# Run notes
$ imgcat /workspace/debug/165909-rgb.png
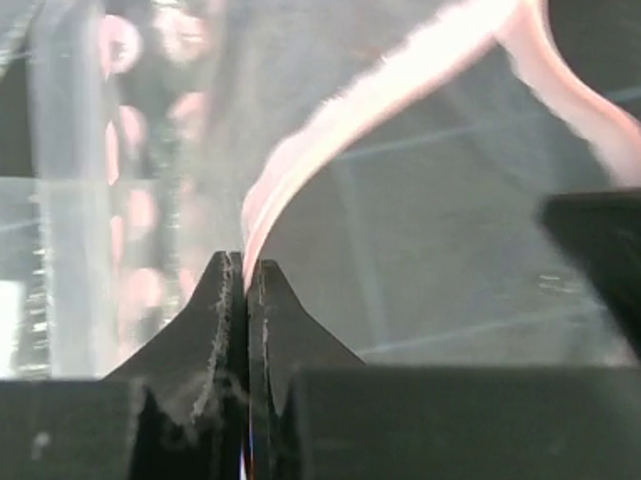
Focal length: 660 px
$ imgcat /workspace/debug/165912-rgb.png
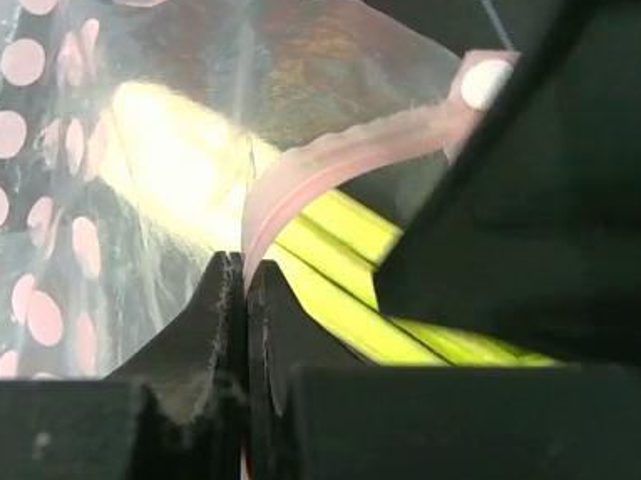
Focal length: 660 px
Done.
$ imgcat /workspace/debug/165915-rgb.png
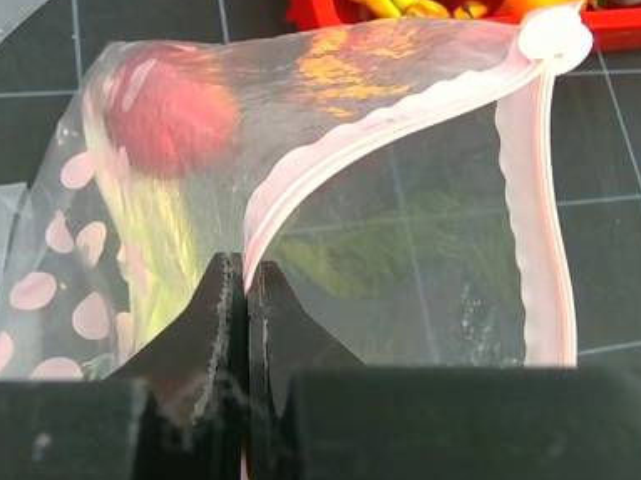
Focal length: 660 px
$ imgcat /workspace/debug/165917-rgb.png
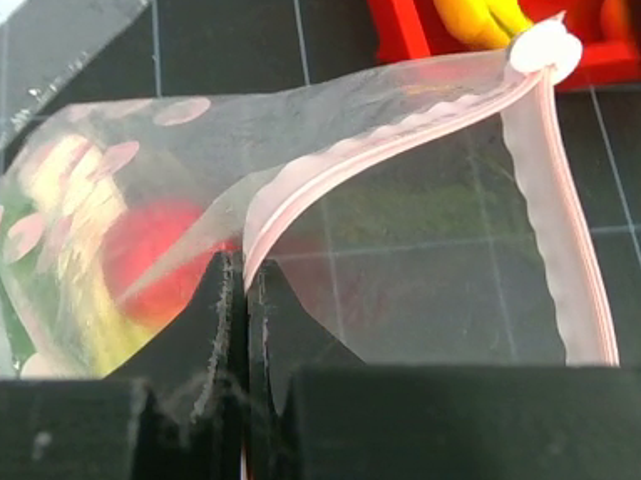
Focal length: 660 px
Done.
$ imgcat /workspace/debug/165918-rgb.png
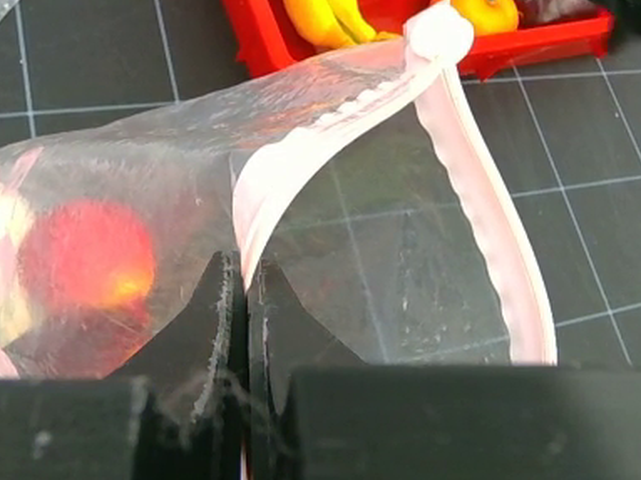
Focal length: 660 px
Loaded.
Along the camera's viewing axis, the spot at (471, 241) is 20.8 cm out.
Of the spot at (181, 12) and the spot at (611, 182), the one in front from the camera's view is the spot at (181, 12).
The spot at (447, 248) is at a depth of 21.4 cm.
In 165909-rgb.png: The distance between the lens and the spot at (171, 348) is 9.3 cm.
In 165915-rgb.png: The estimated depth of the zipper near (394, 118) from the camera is 14.3 cm.
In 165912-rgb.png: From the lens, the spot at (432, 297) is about 13.4 cm away.
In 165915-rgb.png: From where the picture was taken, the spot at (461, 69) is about 16.2 cm away.
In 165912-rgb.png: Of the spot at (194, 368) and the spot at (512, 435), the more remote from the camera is the spot at (194, 368).
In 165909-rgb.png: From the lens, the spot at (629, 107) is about 37.2 cm away.
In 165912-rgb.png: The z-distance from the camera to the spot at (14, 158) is 34.6 cm.
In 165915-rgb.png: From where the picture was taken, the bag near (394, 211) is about 21.8 cm away.
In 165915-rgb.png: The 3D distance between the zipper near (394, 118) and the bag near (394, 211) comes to 7.7 cm.
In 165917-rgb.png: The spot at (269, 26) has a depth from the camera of 46.4 cm.
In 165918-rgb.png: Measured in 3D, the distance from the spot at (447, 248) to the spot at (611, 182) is 44.8 cm.
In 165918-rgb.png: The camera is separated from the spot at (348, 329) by 23.2 cm.
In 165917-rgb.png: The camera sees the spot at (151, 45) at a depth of 44.3 cm.
